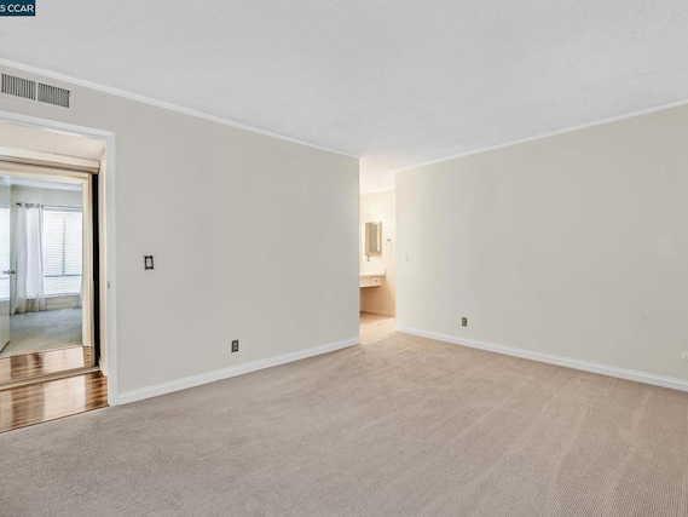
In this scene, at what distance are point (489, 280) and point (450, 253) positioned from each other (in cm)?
66

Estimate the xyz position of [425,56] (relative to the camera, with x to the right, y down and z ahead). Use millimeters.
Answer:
(554, -1370, 2343)

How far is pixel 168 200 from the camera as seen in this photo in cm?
322

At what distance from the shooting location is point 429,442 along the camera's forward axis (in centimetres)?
228

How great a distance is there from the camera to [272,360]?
3915mm

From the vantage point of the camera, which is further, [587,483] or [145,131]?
[145,131]

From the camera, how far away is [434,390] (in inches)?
124

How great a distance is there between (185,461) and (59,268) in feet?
15.3

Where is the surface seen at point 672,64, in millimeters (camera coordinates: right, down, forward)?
(2374, -1394, 2413)

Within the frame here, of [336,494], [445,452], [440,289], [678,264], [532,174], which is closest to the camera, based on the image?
[336,494]

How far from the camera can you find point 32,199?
525 cm

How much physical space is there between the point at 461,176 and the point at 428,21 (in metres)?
2.95

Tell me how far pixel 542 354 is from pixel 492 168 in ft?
7.62

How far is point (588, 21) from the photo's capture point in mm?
1962

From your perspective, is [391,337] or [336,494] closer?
[336,494]

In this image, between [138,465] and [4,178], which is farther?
[4,178]

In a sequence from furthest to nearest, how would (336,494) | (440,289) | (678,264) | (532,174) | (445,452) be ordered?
(440,289), (532,174), (678,264), (445,452), (336,494)

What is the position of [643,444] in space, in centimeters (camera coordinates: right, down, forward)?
(196, 121, 219)

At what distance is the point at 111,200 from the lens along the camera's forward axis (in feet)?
9.68

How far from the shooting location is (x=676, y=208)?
3057 millimetres

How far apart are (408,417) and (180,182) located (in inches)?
112

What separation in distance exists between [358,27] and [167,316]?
2.78 meters

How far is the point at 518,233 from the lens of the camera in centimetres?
415
